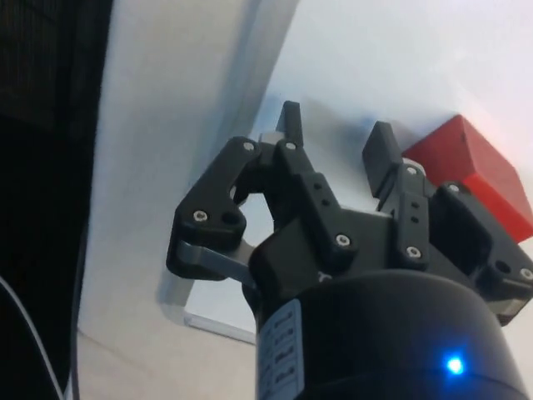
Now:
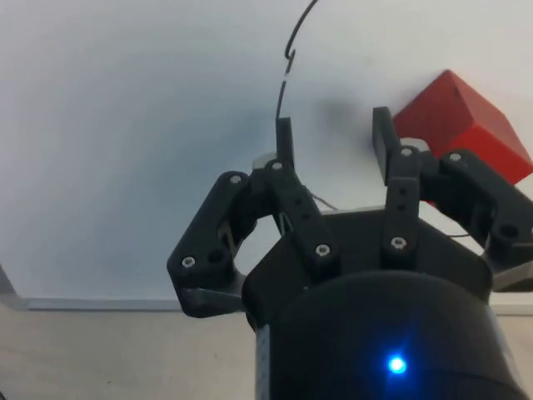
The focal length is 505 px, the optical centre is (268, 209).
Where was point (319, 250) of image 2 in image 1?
moved
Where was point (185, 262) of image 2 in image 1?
moved
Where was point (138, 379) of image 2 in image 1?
out of view
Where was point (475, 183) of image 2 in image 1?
moved
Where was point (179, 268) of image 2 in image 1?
moved
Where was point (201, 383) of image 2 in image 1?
out of view
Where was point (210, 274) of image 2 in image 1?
moved
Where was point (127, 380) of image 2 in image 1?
out of view
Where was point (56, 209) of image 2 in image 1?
hidden
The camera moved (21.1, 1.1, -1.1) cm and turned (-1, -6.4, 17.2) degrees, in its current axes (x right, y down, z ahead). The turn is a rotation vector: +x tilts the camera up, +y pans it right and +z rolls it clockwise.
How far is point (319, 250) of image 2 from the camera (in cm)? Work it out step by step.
Match in image 1: it moved, so can't triangulate
Depth ≈ 14.1 cm
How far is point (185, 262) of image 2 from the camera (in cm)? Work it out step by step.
Match in image 1: it moved, so can't triangulate
Depth ≈ 16.0 cm
